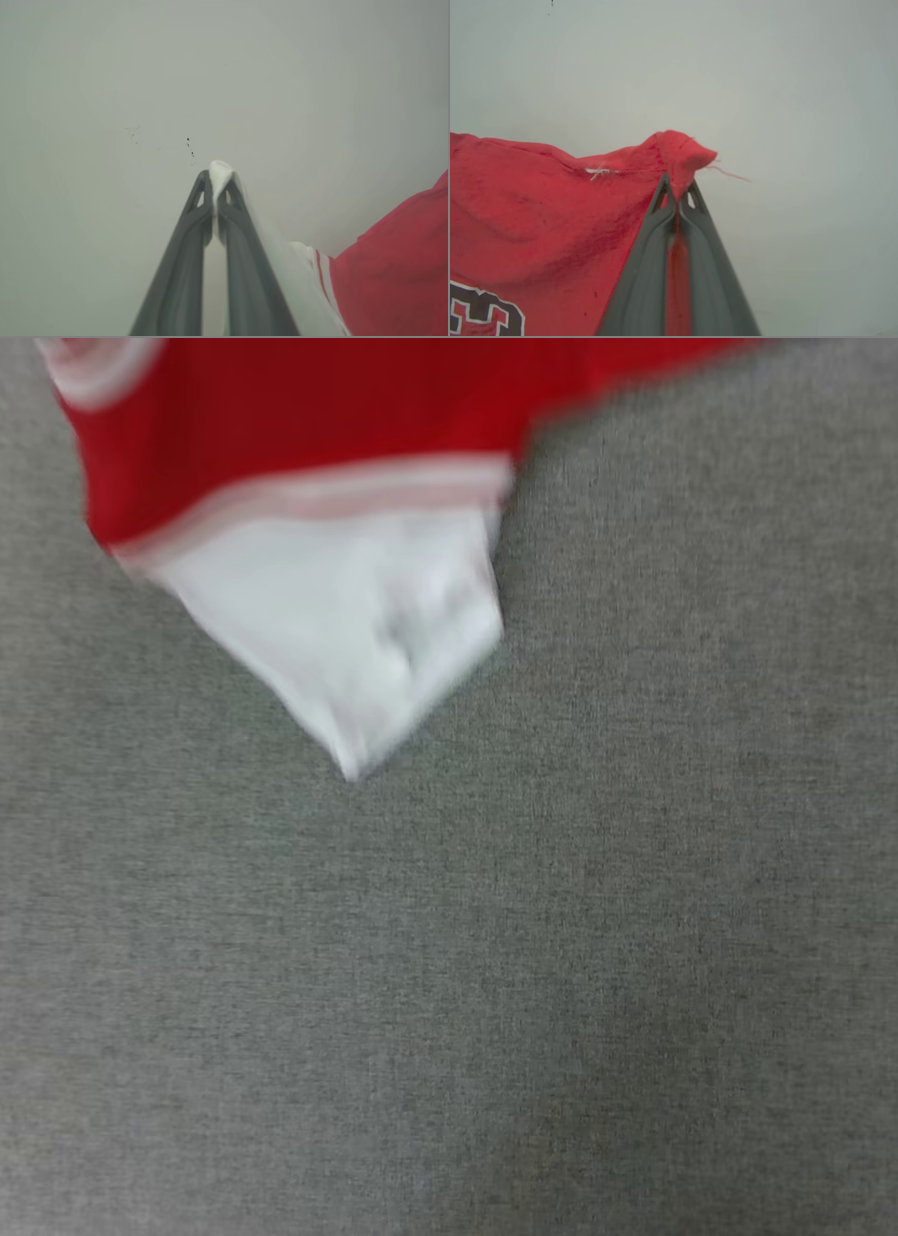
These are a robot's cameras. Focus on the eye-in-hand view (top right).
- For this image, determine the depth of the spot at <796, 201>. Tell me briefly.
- Estimated at 32.9 centimeters.
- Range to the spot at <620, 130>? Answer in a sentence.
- Its depth is about 38.5 centimeters.
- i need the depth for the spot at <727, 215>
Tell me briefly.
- Close to 37.0 centimeters.
